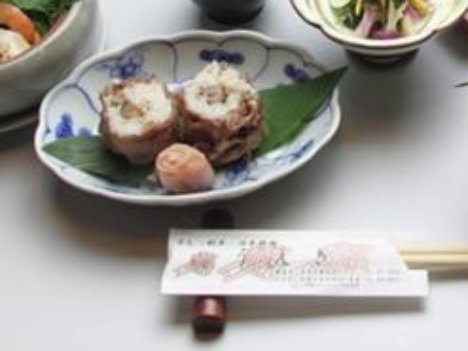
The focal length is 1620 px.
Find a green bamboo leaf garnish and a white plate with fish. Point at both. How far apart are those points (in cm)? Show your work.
Green bamboo leaf garnish: pixel (275, 112), depth ≈ 102.6 cm
White plate with fish: pixel (179, 76), depth ≈ 106.2 cm
Difference in the image plane ≈ 6.8 cm
Depth difference = 106.2 - 102.6 = 3.6 cm
Total distance = √(difference in the image plane² + depth difference²) = √(6.8² + 3.6²) = 7.7 cm
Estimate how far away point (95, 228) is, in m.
1.007
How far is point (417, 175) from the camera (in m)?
1.029
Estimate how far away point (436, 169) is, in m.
1.032
